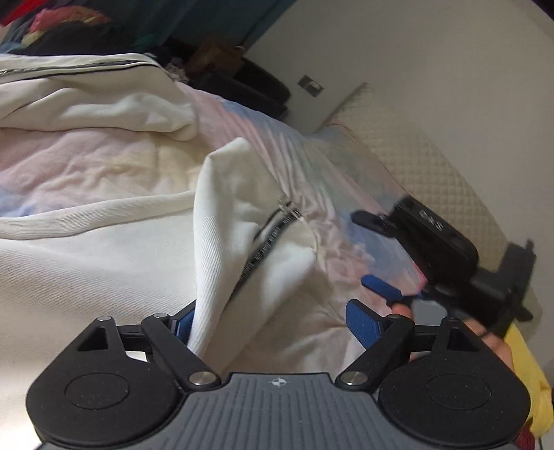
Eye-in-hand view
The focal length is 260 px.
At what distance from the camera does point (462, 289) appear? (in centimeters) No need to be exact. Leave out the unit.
19
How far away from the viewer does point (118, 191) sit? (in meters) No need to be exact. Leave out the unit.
0.21
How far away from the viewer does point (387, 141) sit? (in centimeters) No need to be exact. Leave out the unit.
118
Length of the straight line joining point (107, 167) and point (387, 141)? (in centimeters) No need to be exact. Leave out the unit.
129
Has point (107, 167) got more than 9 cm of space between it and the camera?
yes
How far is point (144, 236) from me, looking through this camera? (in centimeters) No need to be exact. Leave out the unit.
20
